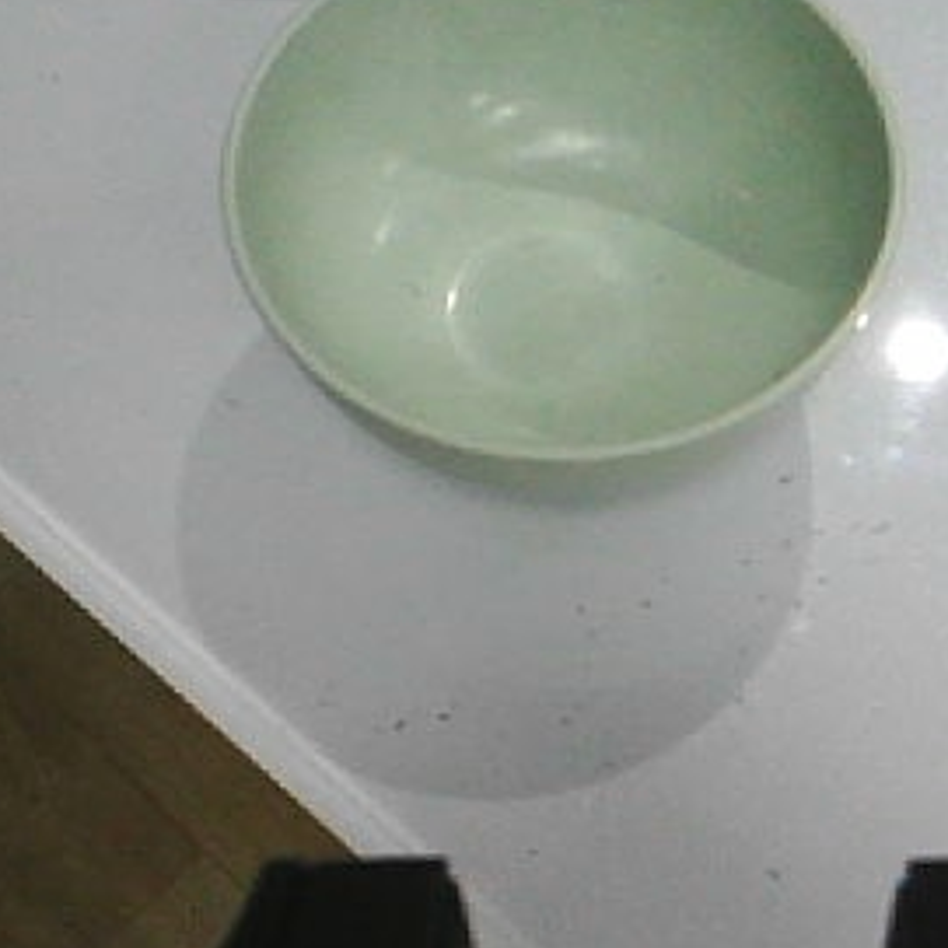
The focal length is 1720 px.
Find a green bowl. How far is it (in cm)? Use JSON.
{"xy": [561, 166], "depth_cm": 39.0}
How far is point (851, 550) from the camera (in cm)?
37.0
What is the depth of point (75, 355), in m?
0.389
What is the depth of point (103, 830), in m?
1.122
